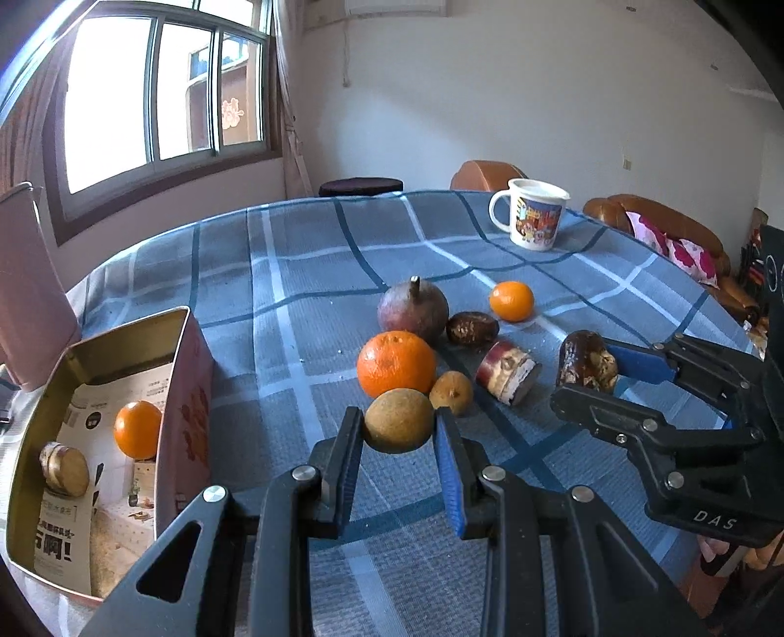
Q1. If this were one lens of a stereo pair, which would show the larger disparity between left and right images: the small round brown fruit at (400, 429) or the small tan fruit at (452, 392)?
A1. the small round brown fruit

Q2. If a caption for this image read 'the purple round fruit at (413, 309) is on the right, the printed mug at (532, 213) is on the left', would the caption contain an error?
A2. yes

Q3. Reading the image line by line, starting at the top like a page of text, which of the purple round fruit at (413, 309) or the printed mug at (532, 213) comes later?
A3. the purple round fruit

